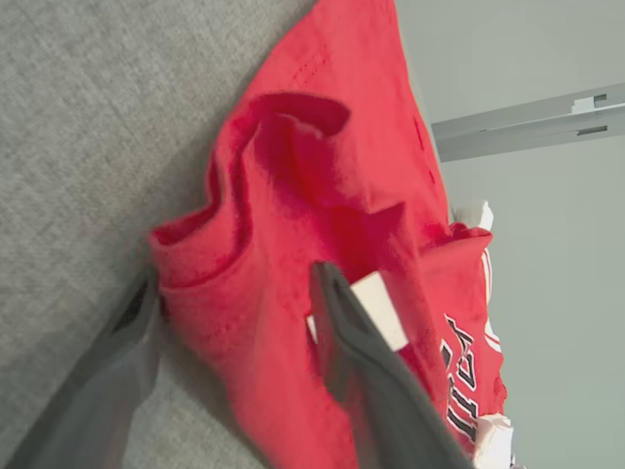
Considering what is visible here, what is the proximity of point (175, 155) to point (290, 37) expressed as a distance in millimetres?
68

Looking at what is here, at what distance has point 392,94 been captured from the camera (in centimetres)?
21.7

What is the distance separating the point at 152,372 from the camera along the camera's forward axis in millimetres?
79

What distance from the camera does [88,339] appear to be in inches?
3.17

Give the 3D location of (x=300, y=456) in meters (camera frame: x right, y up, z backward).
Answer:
(-0.004, -0.069, -0.134)

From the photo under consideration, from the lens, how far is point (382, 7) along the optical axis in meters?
0.220

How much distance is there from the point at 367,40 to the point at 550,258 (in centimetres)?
72.7

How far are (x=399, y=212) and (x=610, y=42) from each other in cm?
60.3

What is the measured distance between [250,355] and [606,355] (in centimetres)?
100.1

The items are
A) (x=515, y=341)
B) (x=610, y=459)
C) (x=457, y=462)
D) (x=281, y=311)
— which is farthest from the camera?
(x=610, y=459)

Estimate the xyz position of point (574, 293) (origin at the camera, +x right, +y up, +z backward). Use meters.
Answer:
(0.451, -0.104, -0.843)

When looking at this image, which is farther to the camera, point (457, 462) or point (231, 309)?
point (231, 309)

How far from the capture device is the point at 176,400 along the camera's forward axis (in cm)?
9.9

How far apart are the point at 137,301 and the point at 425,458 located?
6.0 centimetres

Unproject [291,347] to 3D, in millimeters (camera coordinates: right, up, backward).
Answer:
(-6, -33, -125)

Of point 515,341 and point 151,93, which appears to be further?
point 515,341

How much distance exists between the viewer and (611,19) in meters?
0.567

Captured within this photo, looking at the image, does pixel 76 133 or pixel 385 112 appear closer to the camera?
pixel 76 133

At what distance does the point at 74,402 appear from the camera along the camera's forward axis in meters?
0.061

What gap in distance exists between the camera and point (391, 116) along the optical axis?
0.211 meters

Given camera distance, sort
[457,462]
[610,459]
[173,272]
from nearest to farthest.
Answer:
[457,462] → [173,272] → [610,459]

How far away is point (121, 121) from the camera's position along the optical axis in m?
0.091

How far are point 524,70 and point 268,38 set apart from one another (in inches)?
23.12
